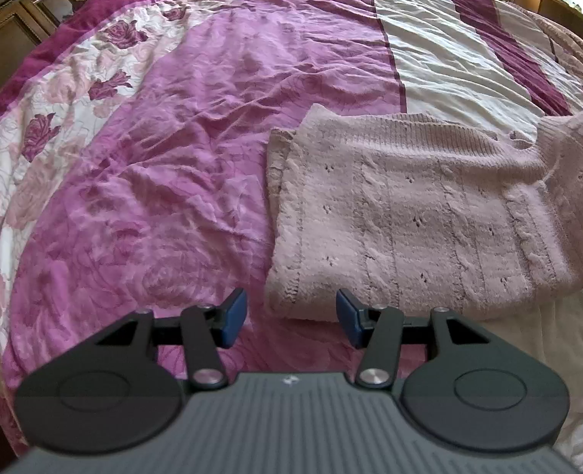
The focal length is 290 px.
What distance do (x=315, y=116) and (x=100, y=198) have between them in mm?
250

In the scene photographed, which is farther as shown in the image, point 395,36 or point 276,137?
point 395,36

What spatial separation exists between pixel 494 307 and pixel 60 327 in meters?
0.353

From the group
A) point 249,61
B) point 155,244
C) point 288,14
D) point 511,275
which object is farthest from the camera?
point 288,14

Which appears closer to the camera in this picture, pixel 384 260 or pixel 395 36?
pixel 384 260

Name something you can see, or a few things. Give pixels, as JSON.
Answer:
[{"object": "pale pink cable-knit sweater", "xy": [420, 215]}]

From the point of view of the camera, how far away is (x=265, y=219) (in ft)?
0.765

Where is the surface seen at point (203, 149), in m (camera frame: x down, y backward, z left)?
(-0.093, -0.287, 0.095)

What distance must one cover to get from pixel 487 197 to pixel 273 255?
20.2 cm

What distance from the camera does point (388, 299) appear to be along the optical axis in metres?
0.180

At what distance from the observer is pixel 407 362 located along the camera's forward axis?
0.551ft

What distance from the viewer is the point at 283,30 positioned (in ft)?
1.496

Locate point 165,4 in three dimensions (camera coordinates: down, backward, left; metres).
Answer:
(-0.725, -0.604, 0.399)

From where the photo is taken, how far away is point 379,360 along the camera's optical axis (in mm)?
67

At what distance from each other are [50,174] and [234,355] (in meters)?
0.344

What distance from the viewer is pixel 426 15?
0.500 meters

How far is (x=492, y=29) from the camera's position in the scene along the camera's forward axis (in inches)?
20.14

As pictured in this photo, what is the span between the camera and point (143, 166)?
0.282m
